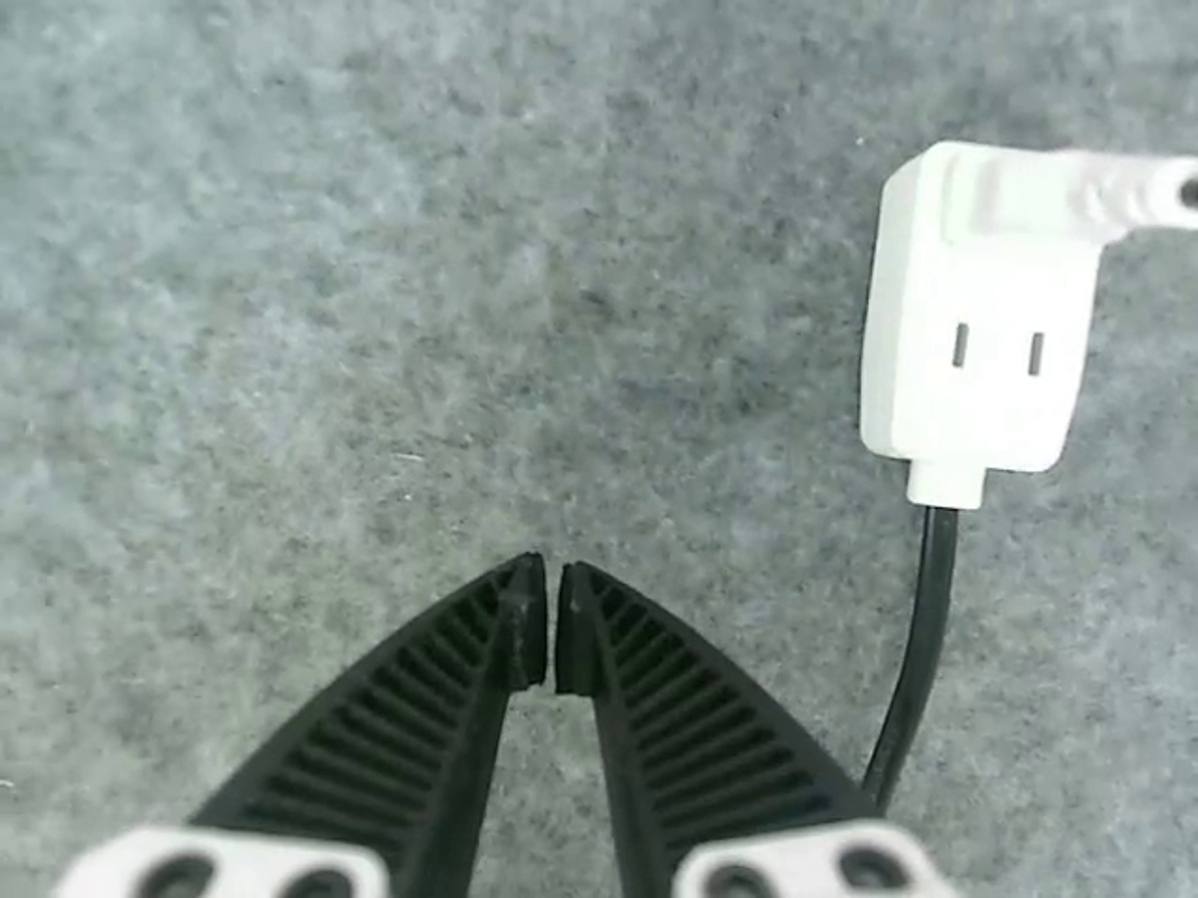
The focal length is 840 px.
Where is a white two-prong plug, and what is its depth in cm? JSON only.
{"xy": [993, 232], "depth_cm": 12.1}
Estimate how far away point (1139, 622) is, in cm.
15.5
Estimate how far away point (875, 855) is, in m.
0.075
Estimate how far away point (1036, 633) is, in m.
0.154
